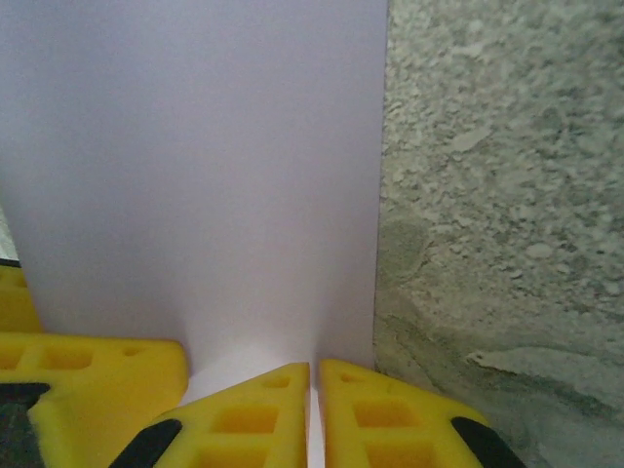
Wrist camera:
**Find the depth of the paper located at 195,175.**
3.4 inches

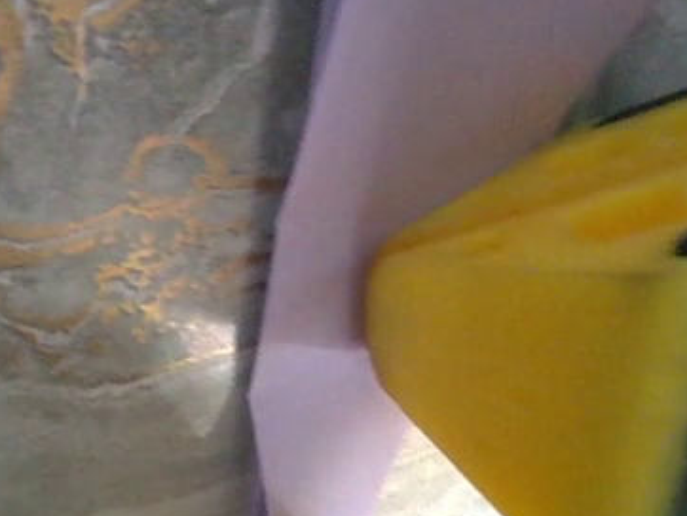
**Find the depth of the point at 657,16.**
4.3 inches

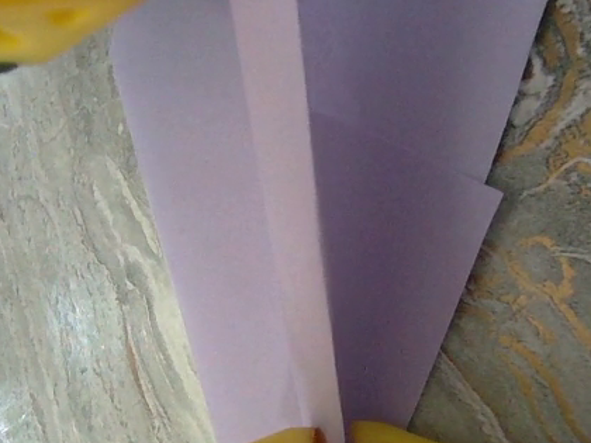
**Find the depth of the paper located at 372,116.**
3.4 inches

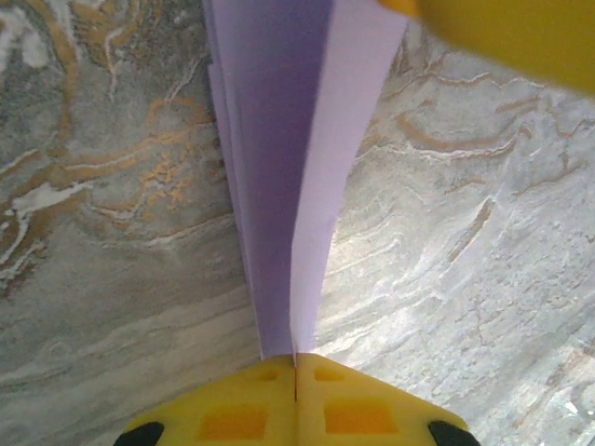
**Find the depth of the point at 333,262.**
4.1 inches

